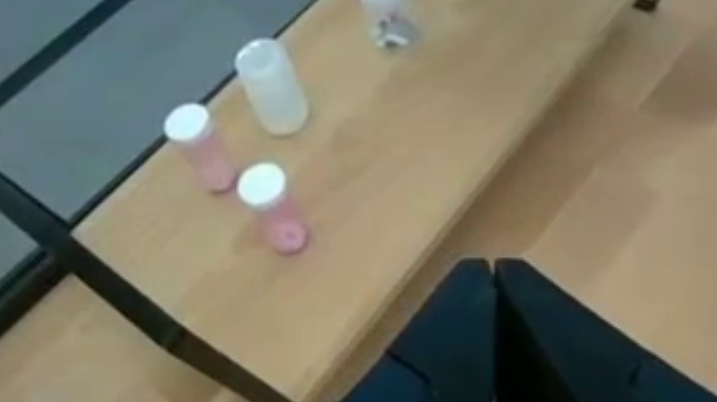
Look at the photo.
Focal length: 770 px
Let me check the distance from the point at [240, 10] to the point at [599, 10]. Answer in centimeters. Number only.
157.4

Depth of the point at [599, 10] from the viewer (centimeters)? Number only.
52.2

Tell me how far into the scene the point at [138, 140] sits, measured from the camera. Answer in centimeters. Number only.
180.1

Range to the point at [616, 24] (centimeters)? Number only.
56.9

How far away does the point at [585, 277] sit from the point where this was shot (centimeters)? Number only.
46.8

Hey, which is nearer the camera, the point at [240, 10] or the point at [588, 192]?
point at [588, 192]

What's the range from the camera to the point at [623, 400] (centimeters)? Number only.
6.5

